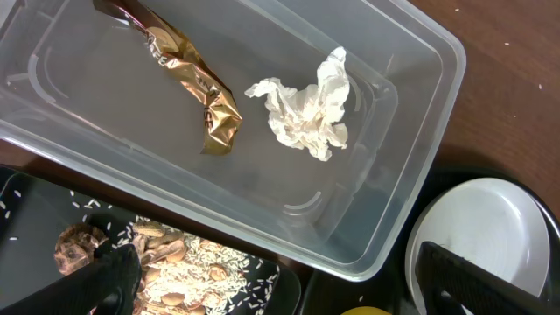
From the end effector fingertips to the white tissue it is 0.16 meters.
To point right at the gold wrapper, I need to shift 0.08 meters left and 0.05 meters up.
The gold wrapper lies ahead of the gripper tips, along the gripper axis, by 0.17 meters.
